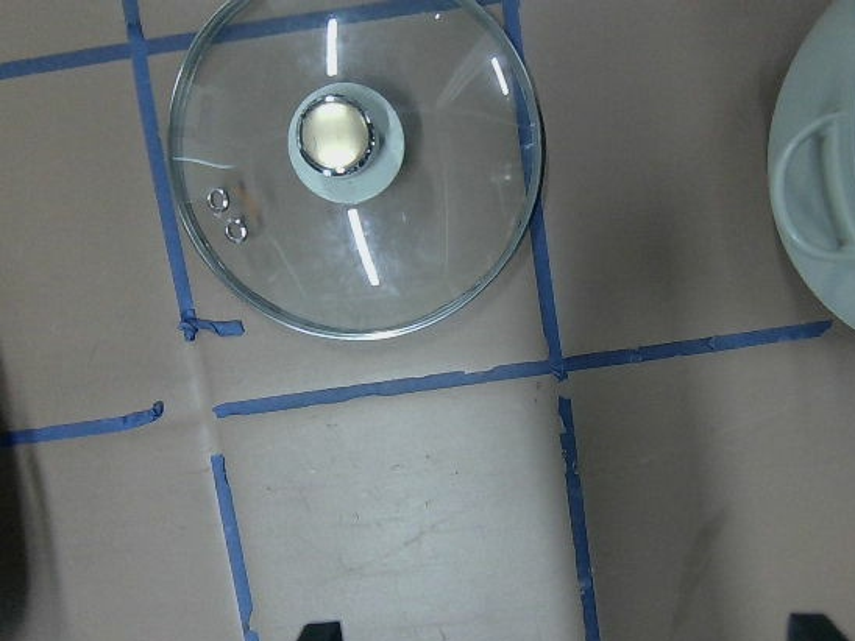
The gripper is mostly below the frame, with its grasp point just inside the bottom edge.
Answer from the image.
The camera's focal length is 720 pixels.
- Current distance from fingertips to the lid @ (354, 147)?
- Around 0.323 meters
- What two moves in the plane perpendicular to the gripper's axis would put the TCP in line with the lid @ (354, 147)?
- Left by 0.096 meters, up by 0.160 meters
